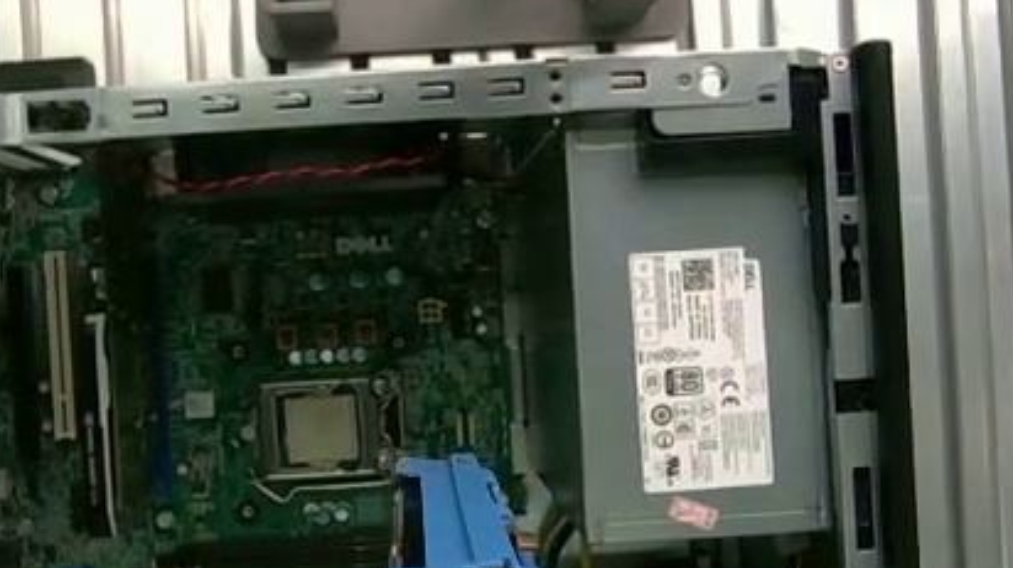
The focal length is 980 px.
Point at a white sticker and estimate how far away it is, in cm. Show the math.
Pixel: (699, 345)
Opposite edges: (693, 252), (709, 488)
Apparent size = sqrt((709 - 693)**2 + (488 - 252)**2) = 237 px
Real size ~ 7.6 cm
Depth = focal length * real size / apparent size = 980 * 7.6 / 237 = 31.4 cm
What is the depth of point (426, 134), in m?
0.32
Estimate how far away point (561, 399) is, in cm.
35.7
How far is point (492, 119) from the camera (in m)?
0.30
